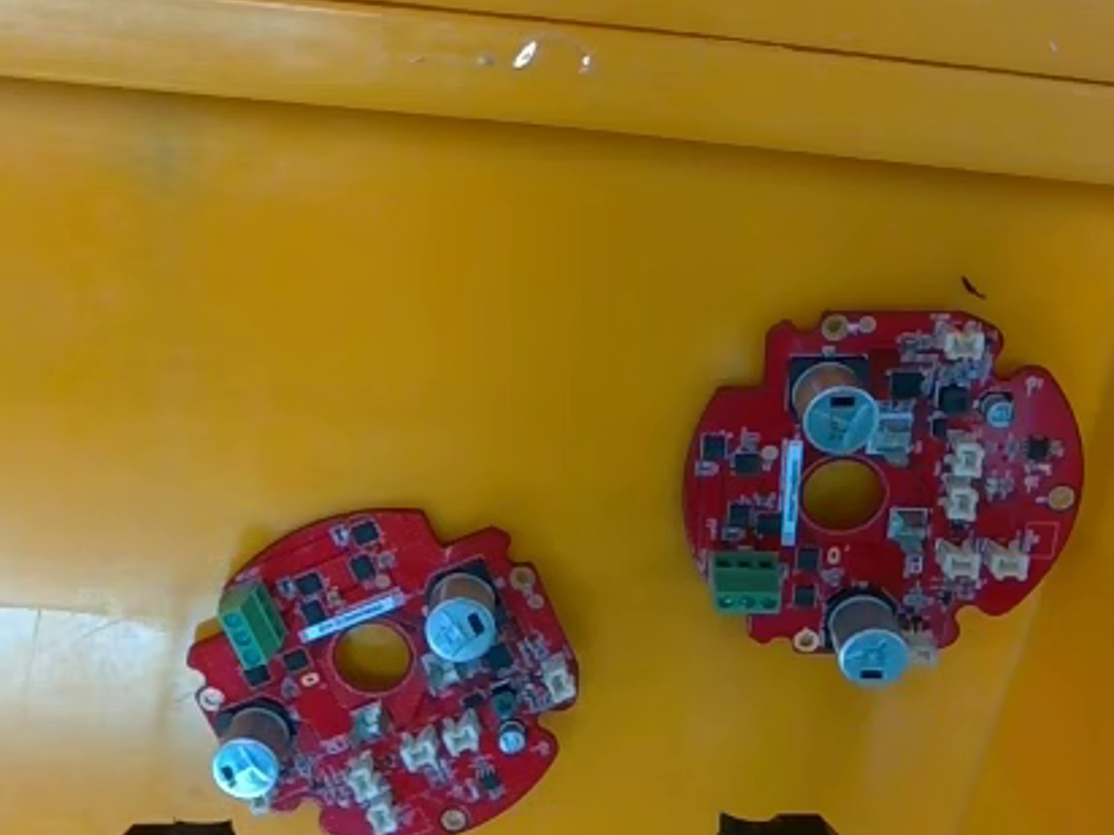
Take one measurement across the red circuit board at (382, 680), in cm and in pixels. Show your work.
Real span ≈ 7.2 cm
Endpoints: (287, 725), (547, 605)
Span in the image = √((547 − 287)² + (725 − 605)²) = 286 px
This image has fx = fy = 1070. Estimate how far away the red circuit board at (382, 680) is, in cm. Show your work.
Depth = focal length × real span / span in the image = 1070 × 7.2 / 286 = 26.9 cm
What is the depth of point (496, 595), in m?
0.254
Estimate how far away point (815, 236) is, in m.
0.235
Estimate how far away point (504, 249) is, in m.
0.232
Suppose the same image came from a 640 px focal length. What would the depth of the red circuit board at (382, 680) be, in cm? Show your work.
Depth = focal length × real span / span in the image = 640 × 7.2 / 286 = 16.1 cm
